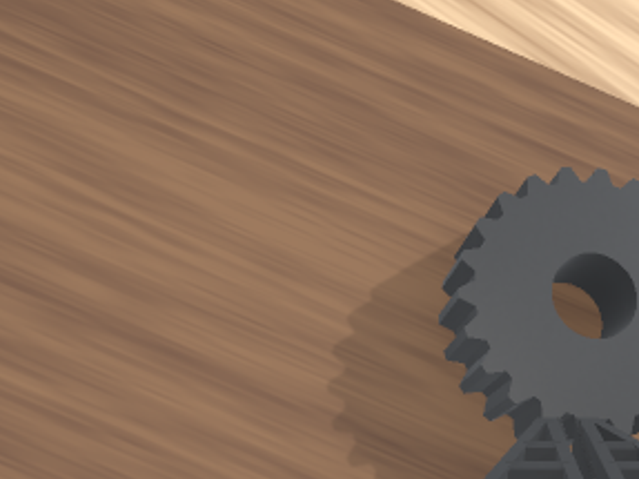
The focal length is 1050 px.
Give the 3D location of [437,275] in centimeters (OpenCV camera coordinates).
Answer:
(1.9, 0.6, 16.5)

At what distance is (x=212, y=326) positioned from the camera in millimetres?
160

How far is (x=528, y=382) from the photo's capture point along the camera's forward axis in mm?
144

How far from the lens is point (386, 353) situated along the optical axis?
16.0cm

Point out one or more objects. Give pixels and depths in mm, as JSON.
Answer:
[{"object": "gear", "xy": [626, 292], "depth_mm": 153}]

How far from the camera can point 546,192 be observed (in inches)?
6.04

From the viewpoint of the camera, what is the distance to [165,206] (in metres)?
0.17

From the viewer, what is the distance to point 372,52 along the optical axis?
176 mm

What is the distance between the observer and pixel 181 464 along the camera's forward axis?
15.3 centimetres

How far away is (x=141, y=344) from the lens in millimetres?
158
